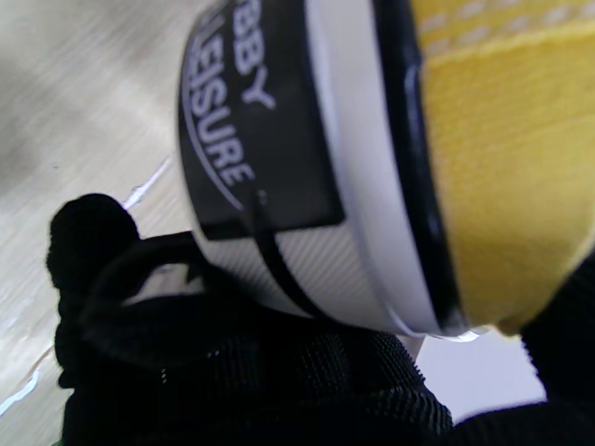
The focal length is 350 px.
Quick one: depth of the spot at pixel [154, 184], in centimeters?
Maybe 18.3 cm.
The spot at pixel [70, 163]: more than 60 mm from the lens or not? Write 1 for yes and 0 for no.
1
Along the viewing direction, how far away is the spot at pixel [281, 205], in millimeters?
62 mm, roughly.
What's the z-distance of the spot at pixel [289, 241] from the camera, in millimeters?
Maybe 64 mm.
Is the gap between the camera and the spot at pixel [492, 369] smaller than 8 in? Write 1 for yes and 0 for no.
0
